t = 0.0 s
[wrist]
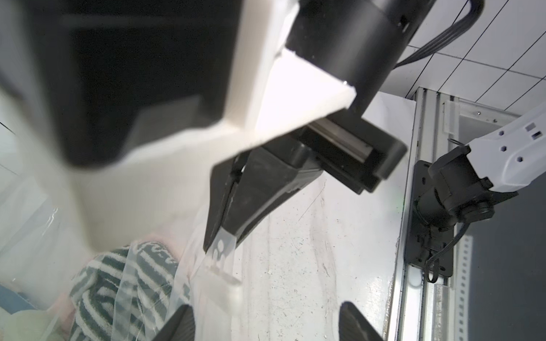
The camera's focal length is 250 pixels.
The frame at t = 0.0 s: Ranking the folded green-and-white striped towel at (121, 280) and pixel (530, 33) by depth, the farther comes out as pixel (530, 33).
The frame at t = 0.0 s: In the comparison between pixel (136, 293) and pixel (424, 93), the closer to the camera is pixel (136, 293).
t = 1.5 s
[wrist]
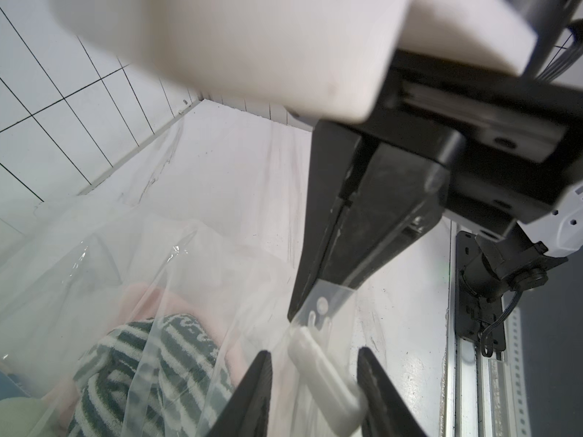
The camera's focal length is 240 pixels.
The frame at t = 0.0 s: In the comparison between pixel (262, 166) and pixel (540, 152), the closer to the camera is pixel (262, 166).
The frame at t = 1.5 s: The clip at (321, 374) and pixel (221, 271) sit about 35 cm from each other.
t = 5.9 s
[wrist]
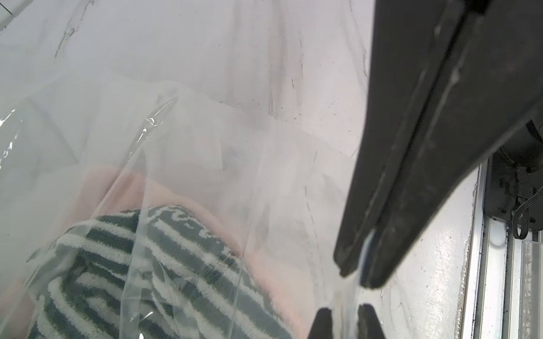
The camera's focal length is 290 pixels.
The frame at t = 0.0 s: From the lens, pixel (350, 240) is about 43 cm away.
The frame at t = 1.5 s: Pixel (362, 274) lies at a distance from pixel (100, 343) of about 41 cm.
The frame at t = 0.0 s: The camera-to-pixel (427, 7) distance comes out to 11 cm.
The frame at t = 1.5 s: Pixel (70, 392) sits 31 cm from the camera.
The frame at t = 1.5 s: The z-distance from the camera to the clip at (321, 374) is 8 cm.
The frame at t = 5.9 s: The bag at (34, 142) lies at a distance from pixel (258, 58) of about 28 cm.
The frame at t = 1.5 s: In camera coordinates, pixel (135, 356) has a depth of 34 cm.
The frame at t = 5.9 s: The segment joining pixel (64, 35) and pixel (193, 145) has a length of 26 cm.
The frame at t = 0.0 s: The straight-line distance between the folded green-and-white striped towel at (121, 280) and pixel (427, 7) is 45 cm.
